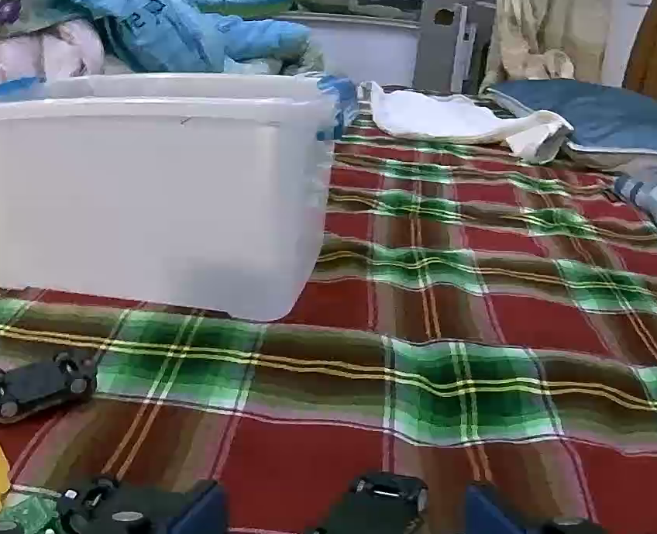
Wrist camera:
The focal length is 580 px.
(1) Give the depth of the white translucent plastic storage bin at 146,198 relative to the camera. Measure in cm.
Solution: 34.0 centimeters from the camera.
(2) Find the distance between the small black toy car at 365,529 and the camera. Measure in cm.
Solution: Roughly 18.5 centimeters from the viewpoint.
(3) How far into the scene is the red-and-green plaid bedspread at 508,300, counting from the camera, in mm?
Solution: Maybe 414 millimeters.
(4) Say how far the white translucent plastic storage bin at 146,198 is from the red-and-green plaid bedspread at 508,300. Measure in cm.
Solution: ~26.3 centimeters
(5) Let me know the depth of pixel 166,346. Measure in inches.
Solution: 12.8 inches from the camera.
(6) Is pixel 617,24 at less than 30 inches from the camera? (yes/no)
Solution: no
